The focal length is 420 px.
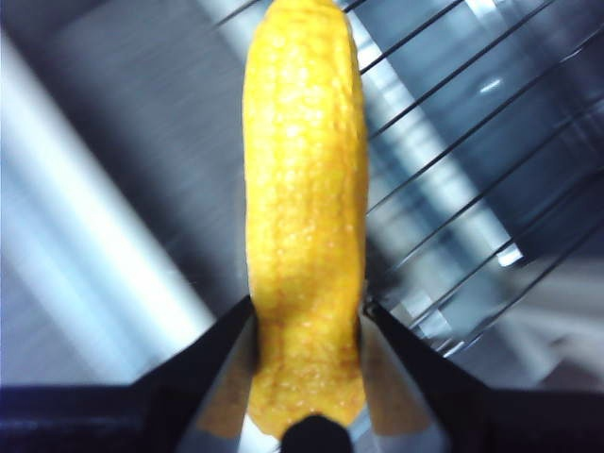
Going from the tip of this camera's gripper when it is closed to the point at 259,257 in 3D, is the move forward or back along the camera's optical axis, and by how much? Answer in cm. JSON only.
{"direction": "back", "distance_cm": 2.3}

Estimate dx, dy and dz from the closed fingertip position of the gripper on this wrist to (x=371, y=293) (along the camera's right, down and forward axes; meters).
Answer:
(0.036, 0.014, 0.113)

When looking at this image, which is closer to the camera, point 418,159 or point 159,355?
point 159,355

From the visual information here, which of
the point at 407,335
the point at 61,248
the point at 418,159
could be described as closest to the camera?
the point at 407,335

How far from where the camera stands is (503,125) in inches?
10.30

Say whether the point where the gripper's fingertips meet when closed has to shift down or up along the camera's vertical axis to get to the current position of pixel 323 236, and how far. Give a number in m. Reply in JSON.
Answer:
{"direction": "up", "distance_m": 0.023}

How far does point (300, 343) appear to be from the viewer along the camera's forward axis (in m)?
0.107

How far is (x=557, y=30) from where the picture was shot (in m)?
0.268

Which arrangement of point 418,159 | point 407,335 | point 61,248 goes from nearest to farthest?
point 407,335 < point 61,248 < point 418,159

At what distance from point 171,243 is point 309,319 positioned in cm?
14.2

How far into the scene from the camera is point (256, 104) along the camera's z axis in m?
0.108

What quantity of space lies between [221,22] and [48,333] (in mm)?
191

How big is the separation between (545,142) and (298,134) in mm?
222

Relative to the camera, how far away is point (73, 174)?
0.223 meters

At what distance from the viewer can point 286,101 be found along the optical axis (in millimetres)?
105

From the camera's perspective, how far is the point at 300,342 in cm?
10.7

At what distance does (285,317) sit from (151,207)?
14.6cm

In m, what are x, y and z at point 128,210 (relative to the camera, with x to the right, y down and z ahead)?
(-0.096, -0.007, 0.226)

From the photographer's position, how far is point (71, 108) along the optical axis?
0.225 metres

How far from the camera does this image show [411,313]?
0.252 meters

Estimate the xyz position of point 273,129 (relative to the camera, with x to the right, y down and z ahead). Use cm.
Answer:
(-0.9, -2.4, 10.6)

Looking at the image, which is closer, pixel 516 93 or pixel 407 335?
pixel 407 335

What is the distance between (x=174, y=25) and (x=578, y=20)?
24.8 cm

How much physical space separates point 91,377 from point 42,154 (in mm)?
117

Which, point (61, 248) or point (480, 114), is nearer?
point (61, 248)

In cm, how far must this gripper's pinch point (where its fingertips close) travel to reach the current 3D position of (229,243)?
11.1

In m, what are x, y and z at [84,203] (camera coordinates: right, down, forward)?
(-0.117, -0.011, 0.223)
